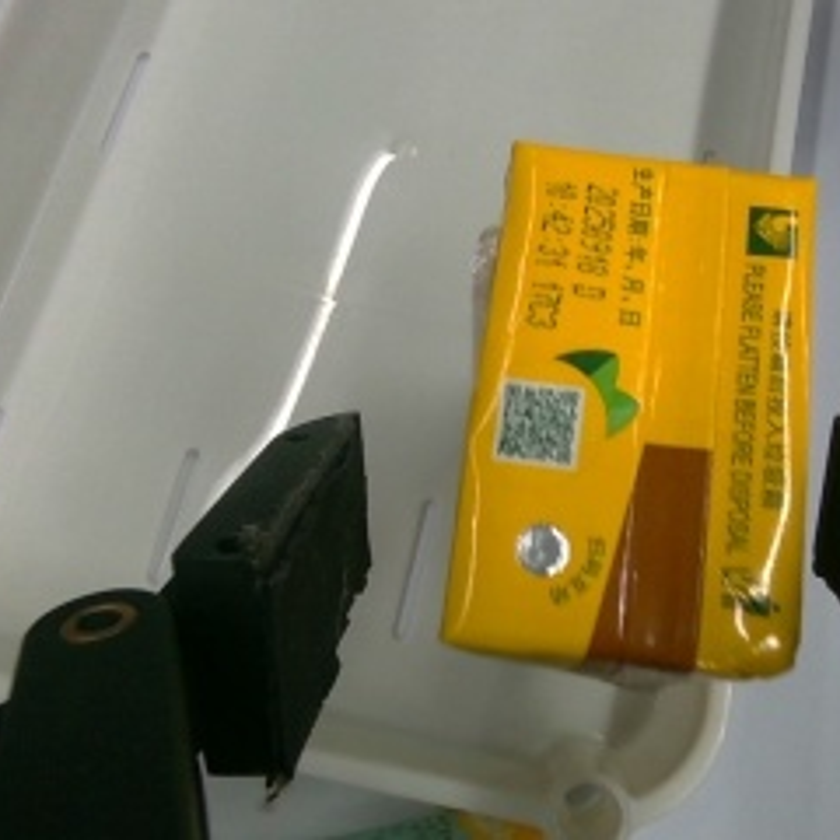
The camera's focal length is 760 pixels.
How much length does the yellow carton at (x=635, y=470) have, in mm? 63 mm.
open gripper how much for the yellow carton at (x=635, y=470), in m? 0.040 m.
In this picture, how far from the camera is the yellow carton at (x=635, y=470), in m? 0.089 m.
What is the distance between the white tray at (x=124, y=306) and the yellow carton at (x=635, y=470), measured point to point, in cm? 17.8 cm.
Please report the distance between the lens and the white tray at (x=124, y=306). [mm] 210 mm.
